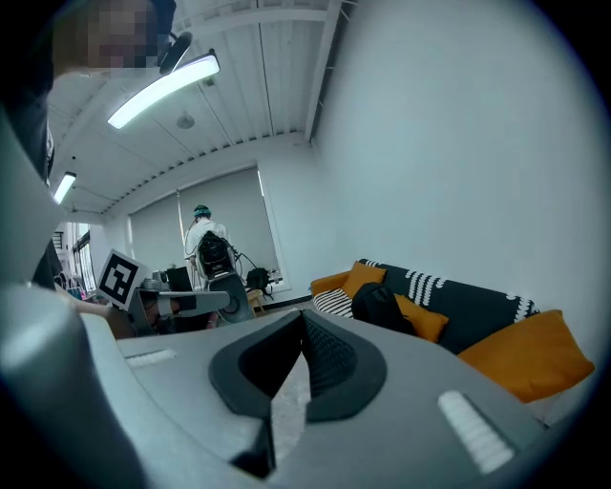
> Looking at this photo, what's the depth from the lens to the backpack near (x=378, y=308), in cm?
about 50.4 centimeters
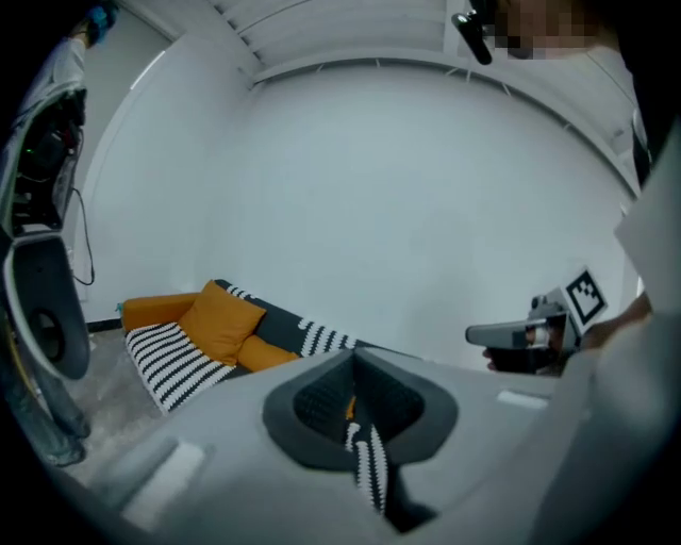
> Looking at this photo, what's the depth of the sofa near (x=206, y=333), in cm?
about 64.4 centimeters
